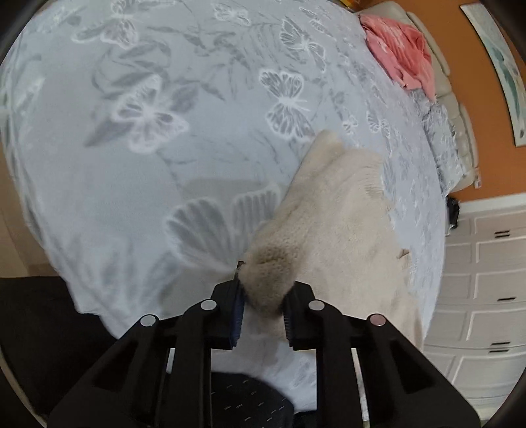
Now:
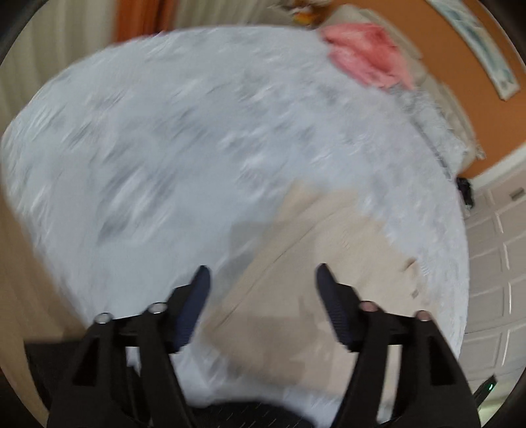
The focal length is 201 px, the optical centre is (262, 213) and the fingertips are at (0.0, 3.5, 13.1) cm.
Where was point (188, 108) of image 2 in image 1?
[231, 30]
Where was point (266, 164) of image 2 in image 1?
[301, 109]
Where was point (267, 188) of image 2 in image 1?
[299, 132]
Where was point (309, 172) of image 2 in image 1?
[337, 132]
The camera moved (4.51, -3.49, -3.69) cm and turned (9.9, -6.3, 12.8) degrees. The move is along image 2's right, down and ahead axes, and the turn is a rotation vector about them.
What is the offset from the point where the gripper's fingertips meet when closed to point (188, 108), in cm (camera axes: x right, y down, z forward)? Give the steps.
In image 1: (231, 30)
Lens distortion: too large to triangulate
Depth ≈ 26.7 cm
Right of the camera ≈ -11.5 cm
Down from the camera ≈ -16.4 cm
Offset = (right, down, depth) - fingertips = (-11.5, -16.4, 26.7) - (0.0, 3.5, 13.1) = (-11.5, -19.9, 13.6) cm
Between the fingers? no
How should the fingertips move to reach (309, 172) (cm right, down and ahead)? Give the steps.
In image 1: (337, 132)
Lens distortion: too large to triangulate
Depth ≈ 31.8 cm
Right of the camera ≈ 7.7 cm
Down from the camera ≈ -6.7 cm
Offset = (right, down, depth) - fingertips = (7.7, -6.7, 31.8) - (0.0, 3.5, 13.1) = (7.7, -10.2, 18.7) cm
Between the fingers? no
